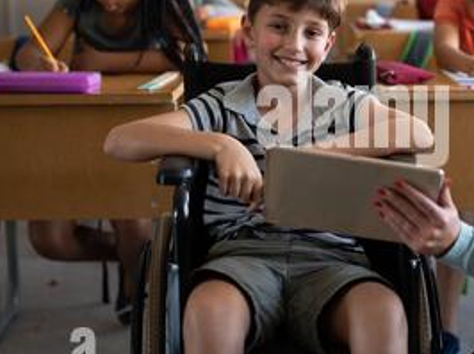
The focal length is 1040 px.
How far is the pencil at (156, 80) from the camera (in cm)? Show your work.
Edge pixels: (142, 90), (178, 72)
True span parallel to the image plane ≈ 8.8 cm
Apparent span = √((178 − 142)² + (90 − 72)²) = 40 px
Distance from the camera = focal length × true span / apparent span = 1040 × 8.8 / 40 = 228.8 cm
